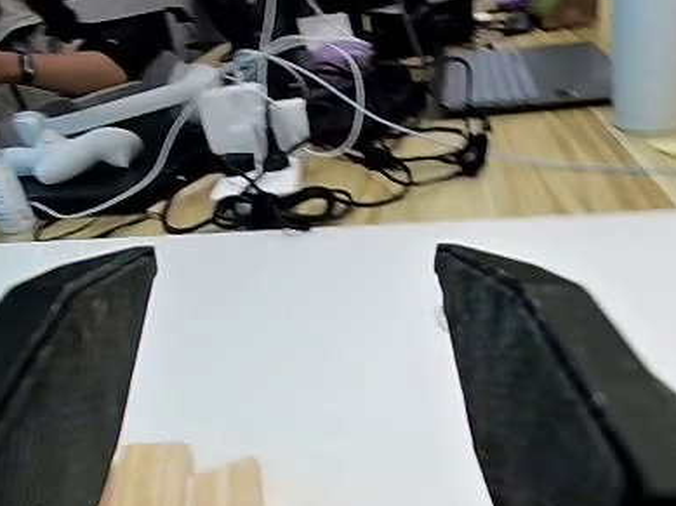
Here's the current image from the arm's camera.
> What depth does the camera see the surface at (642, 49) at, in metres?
From where the picture was taken, the surface at (642, 49) is about 0.549 meters away.
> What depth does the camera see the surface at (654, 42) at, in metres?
From where the picture was taken, the surface at (654, 42) is about 0.539 meters away.
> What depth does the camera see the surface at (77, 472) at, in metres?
From where the picture was taken, the surface at (77, 472) is about 0.071 meters away.
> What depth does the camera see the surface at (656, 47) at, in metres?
From where the picture was taken, the surface at (656, 47) is about 0.541 meters away.
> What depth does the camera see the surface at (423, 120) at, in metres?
From where the picture was taken, the surface at (423, 120) is about 0.729 meters away.
